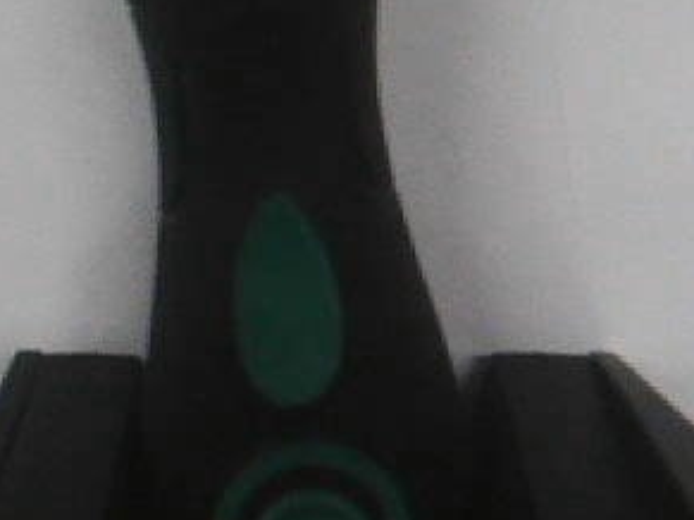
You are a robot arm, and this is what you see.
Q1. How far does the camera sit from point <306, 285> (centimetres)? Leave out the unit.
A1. 9.8

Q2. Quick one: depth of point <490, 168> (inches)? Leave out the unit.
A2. 4.7

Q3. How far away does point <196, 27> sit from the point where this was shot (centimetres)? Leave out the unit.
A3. 9.4

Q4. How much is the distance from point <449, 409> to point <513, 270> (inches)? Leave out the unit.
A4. 1.0

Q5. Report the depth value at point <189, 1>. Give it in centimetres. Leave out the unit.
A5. 9.4

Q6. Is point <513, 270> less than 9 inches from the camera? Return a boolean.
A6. true

